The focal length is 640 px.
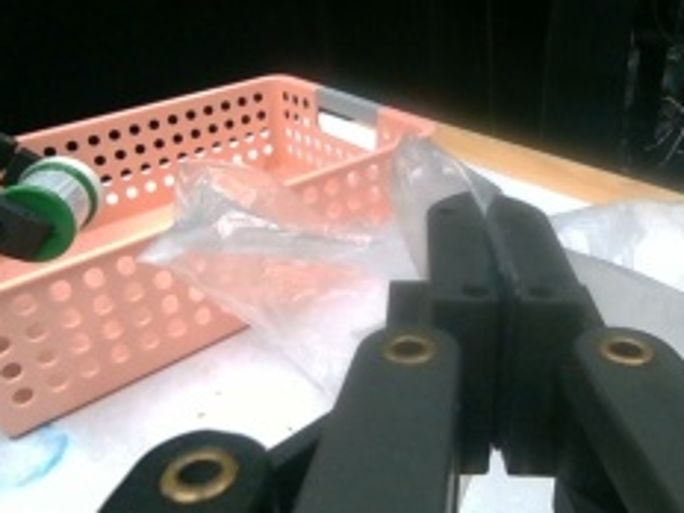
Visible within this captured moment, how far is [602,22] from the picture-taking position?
1.436 meters

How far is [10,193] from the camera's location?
0.325m

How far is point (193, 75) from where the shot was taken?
125.7cm

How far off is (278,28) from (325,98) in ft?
3.076

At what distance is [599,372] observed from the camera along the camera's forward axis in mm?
65

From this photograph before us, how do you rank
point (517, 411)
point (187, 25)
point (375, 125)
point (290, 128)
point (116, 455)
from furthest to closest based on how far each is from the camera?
point (187, 25) → point (290, 128) → point (375, 125) → point (116, 455) → point (517, 411)

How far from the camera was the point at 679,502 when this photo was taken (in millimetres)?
49

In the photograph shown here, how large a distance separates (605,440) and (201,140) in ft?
1.663

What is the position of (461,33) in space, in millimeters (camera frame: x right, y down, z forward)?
(272, -507, 1418)

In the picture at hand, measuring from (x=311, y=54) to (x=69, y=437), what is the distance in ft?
4.070

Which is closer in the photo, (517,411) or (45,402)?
(517,411)

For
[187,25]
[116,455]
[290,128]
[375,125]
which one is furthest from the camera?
[187,25]

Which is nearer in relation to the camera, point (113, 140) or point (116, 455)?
point (116, 455)

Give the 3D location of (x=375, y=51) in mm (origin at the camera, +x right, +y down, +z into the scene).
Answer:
(82, -483, 1495)

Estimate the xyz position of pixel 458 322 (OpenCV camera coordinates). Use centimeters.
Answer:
(1.5, 0.8, 8.0)

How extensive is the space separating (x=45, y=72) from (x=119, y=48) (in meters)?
0.128

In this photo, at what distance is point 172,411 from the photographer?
331 millimetres

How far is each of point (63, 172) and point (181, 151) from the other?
0.596 ft

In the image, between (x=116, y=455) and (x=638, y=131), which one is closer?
(x=116, y=455)

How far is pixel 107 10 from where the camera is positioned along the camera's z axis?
3.628 feet

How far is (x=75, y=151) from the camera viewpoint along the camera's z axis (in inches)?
19.13

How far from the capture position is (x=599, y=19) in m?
1.428

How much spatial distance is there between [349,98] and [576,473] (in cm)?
42.5
